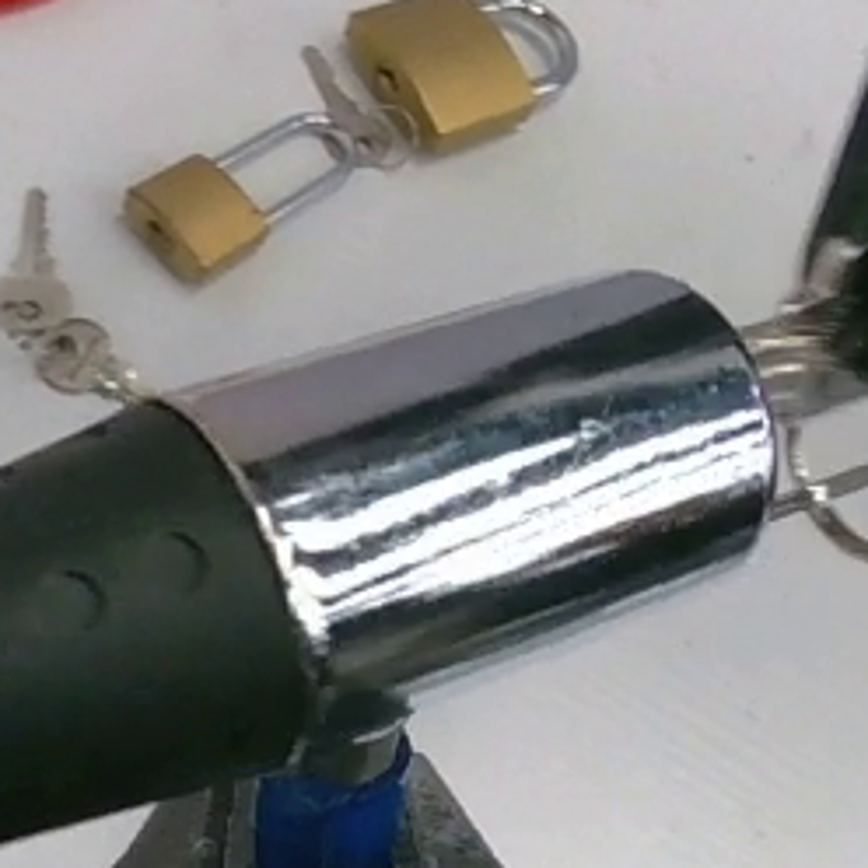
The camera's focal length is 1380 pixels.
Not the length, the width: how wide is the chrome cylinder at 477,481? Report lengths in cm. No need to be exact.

~2 cm

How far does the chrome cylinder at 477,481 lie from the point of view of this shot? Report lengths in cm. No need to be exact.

~8 cm

